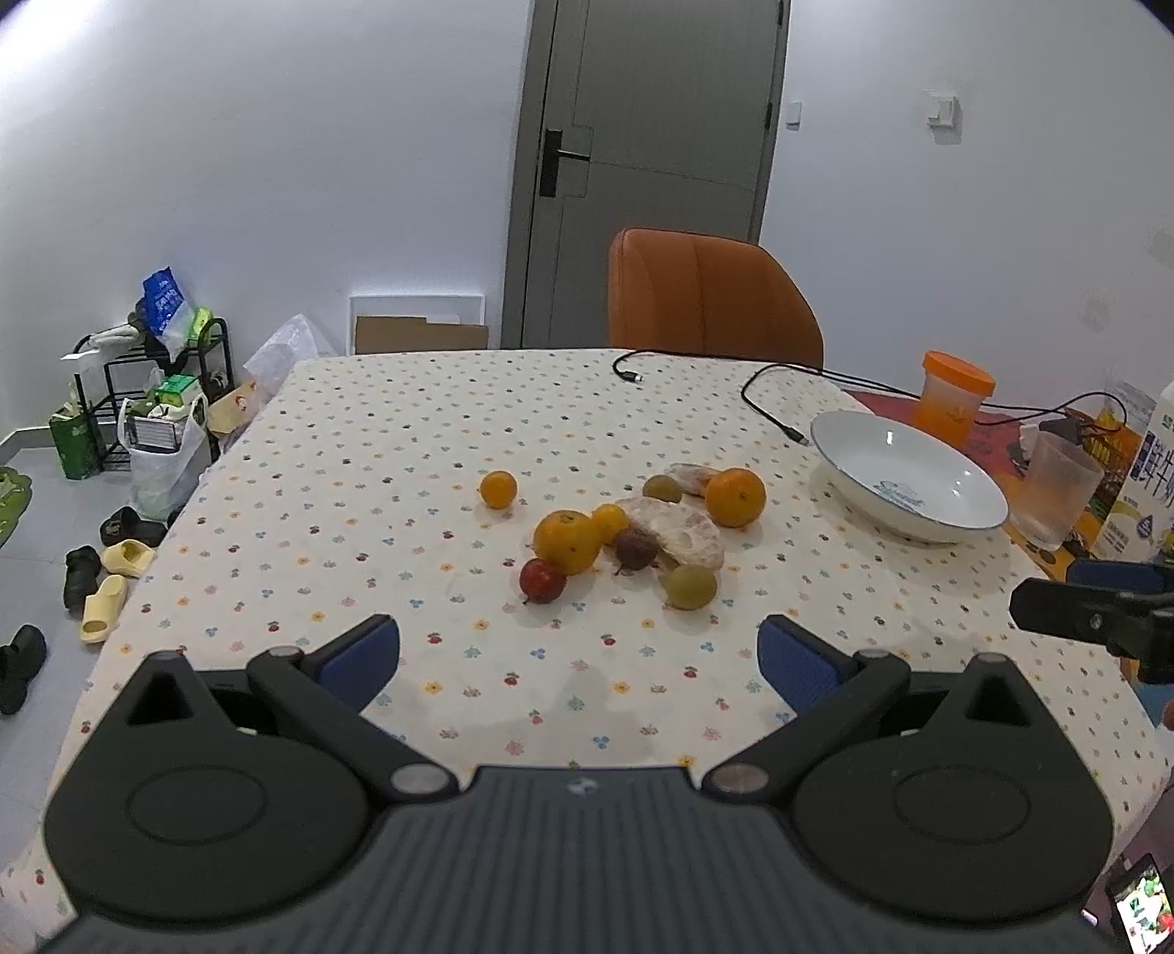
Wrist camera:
Measured across, the small orange fruit located at (735, 494) comes to 4.3 cm.
The real-world width of the green fruit located at (690, 588) is close to 3.0 cm.
The range from the camera to the red fruit located at (540, 581) is 28.7 cm.
Between the white bowl and the small orange fruit located at (735, 494), the greater distance from the camera belongs to the white bowl.
